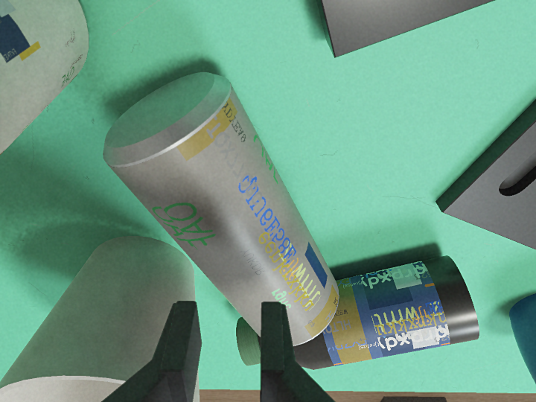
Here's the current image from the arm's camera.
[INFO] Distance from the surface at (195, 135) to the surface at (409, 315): 15.1 centimeters
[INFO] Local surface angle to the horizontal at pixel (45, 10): 90°
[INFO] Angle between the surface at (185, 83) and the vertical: 0°
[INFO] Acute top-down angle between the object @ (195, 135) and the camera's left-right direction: 66°
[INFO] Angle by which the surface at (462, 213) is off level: 0°
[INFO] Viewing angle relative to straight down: 40°
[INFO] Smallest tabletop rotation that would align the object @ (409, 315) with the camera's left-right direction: 19°
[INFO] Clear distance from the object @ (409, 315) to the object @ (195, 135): 0.5 centimeters
